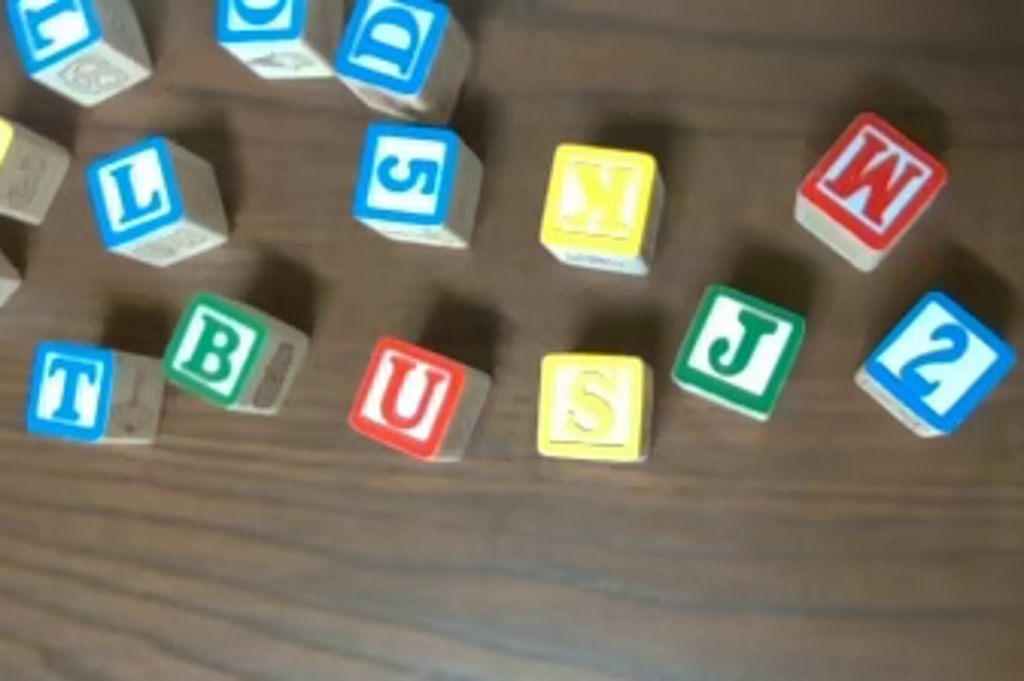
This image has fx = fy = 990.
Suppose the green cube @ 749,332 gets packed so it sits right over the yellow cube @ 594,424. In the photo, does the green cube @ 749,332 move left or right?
left
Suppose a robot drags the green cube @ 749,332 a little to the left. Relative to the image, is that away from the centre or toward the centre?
toward the centre
